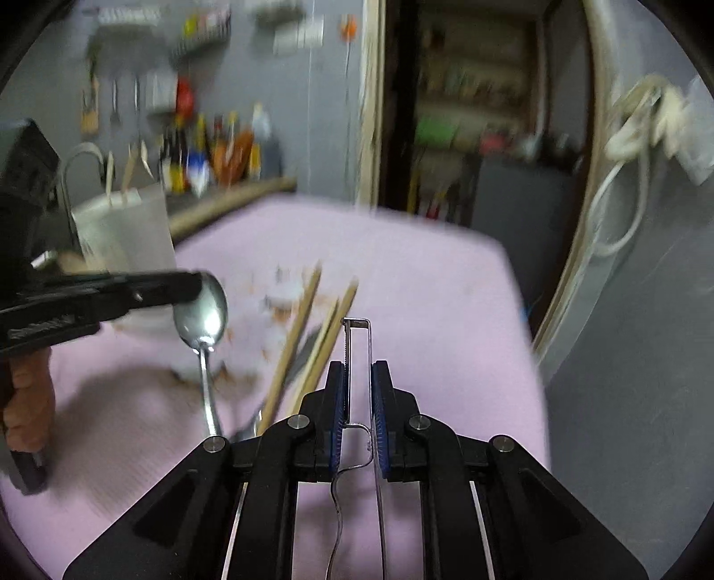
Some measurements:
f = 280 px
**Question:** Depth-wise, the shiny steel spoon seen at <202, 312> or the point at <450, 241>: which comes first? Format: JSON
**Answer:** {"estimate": "shiny steel spoon seen at <202, 312>"}

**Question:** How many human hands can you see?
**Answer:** I can see one human hand.

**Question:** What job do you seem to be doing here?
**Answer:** Picking up and handling utensils.

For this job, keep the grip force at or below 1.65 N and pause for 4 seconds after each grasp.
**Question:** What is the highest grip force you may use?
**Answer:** I may use a grip force of at most 1.65 N.

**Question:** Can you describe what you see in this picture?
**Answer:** My black gripper holds a thin bent-metal item over a pale pink surface with wooden sticks on it, while another black gripper at the left is by a metal spoon, with a grey wall, bottles and a doorway behind.

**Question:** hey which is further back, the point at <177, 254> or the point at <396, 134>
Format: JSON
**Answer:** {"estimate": "point at <396, 134>"}

